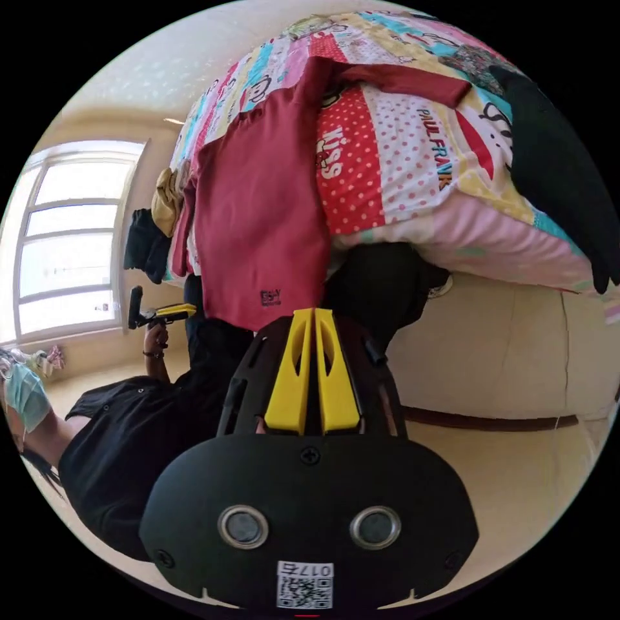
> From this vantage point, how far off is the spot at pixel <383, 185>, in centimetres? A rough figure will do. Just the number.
19
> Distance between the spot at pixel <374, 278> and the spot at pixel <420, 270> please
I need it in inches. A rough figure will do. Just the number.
3
